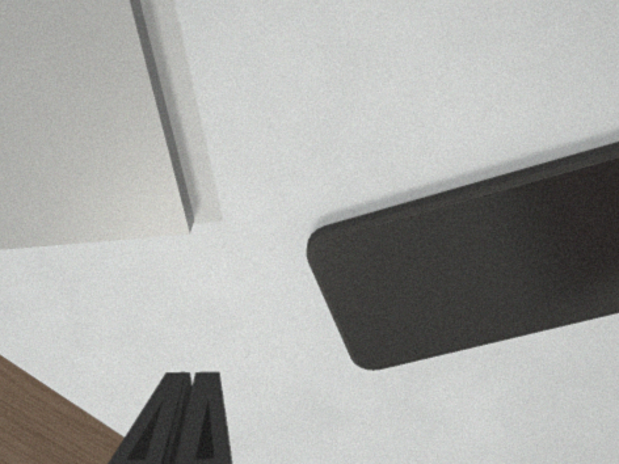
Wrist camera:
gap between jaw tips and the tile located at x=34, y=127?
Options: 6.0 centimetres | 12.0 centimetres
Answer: 12.0 centimetres
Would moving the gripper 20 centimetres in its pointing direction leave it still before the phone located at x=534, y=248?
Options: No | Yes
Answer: No
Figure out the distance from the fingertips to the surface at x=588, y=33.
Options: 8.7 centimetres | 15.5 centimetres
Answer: 15.5 centimetres
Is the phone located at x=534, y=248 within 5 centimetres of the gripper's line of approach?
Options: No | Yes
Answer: No
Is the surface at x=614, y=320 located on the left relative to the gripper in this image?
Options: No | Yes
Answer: No
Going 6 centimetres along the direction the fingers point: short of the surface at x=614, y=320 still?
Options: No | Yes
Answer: Yes
